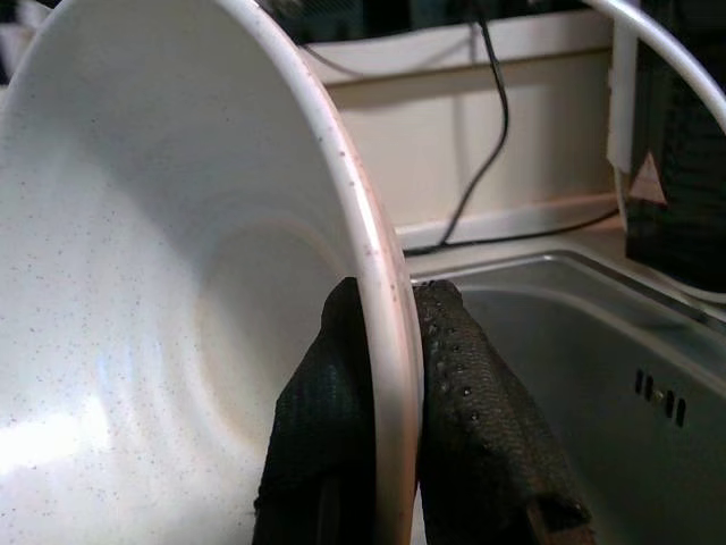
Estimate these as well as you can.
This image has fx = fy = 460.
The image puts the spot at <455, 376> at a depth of 62 mm.
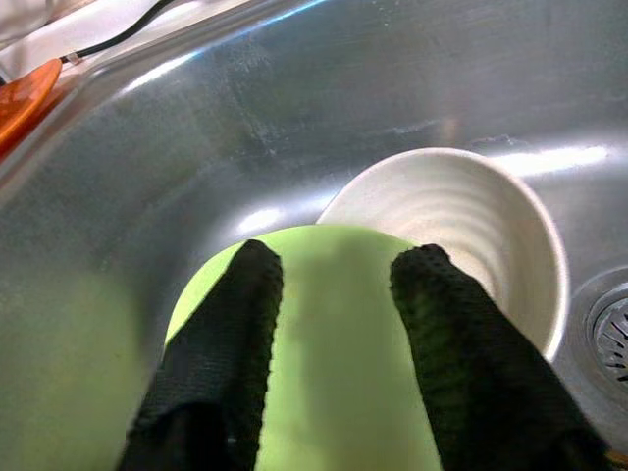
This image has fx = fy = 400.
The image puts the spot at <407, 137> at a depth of 318 mm.
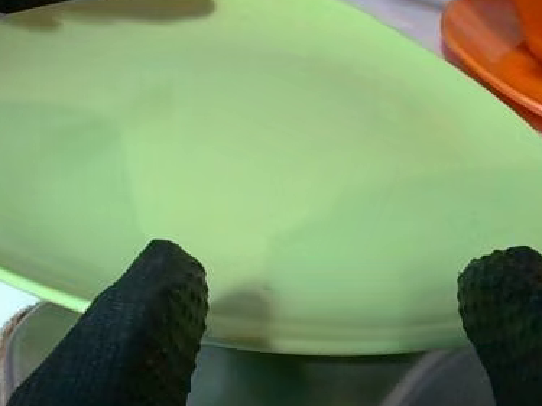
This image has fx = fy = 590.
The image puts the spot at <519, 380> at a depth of 81 mm.
